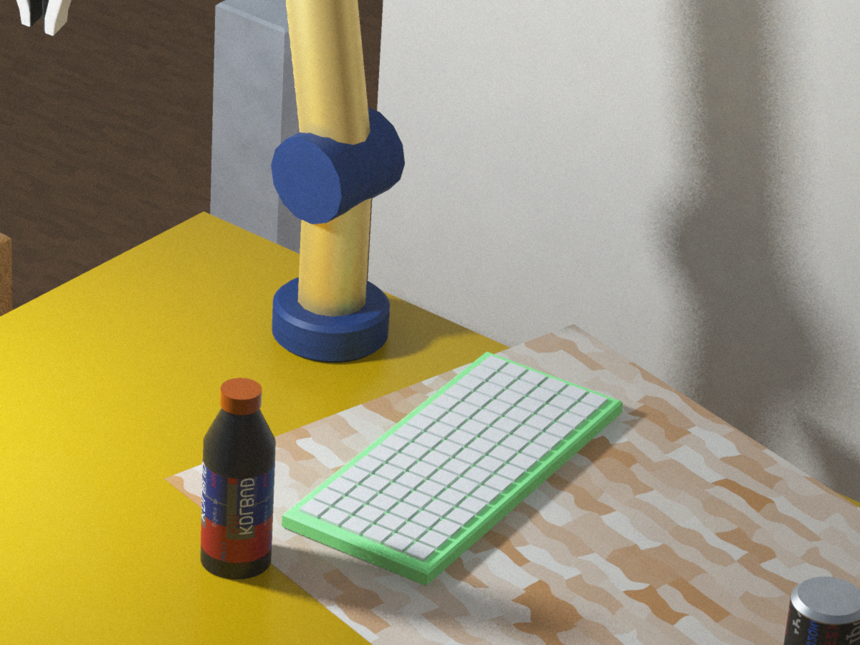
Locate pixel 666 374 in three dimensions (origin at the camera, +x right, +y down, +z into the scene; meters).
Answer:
(0.219, 0.048, 2.843)

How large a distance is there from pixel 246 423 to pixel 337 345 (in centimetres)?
32.6

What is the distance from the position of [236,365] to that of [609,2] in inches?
19.21

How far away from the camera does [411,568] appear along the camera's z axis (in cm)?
227.6

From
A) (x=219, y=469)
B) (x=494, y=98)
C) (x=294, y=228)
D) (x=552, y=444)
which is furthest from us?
(x=294, y=228)

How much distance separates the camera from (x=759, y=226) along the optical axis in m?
2.709

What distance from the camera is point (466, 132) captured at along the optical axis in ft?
9.464

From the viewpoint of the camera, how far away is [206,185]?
15.675 feet

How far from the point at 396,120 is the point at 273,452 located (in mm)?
762

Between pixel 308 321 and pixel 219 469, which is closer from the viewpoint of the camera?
pixel 219 469

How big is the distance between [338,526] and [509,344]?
0.671 meters

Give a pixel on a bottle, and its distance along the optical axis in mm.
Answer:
[238,485], 2228 mm

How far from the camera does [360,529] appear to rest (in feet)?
7.565

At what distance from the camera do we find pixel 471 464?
239.5 centimetres

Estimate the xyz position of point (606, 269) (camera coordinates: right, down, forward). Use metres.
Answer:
(0.164, -0.049, 2.840)

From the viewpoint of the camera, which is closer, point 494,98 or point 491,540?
point 491,540

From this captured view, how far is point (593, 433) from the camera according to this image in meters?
2.461

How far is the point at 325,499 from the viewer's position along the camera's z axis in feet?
7.673
